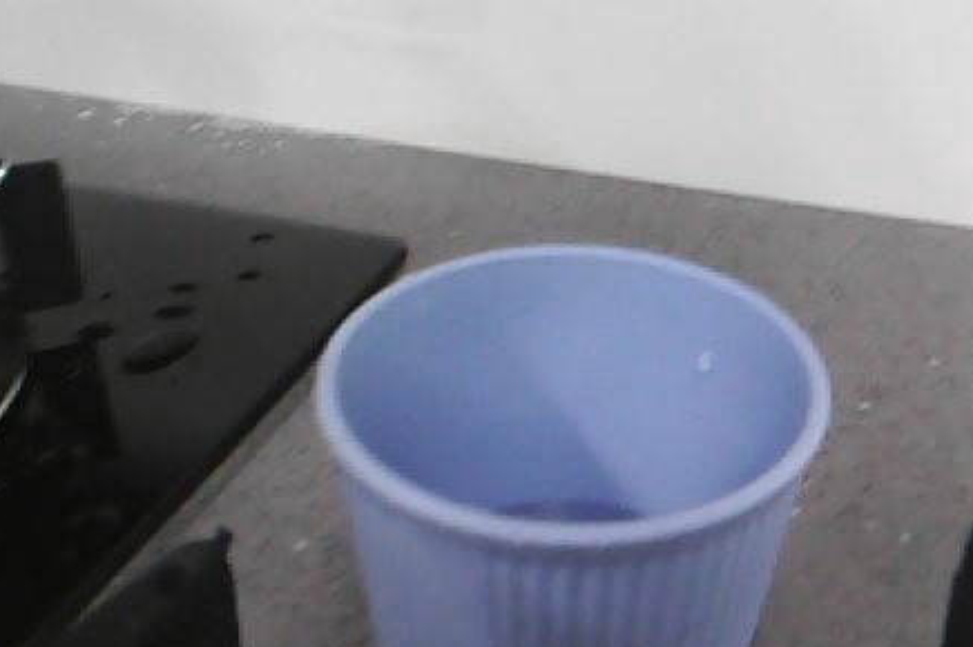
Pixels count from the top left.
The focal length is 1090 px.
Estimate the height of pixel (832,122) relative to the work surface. 1.4 inches.
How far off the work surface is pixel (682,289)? 4.1 inches.
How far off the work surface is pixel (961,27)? 3.2 inches.
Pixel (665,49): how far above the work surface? 2.3 inches.
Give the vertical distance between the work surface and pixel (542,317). 3.7 inches.
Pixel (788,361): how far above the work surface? 4.1 inches.
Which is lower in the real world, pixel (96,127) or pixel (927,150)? Pixel (96,127).
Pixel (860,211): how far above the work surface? 0.0 inches.
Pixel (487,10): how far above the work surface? 2.6 inches.
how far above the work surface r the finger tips 4.8 inches.
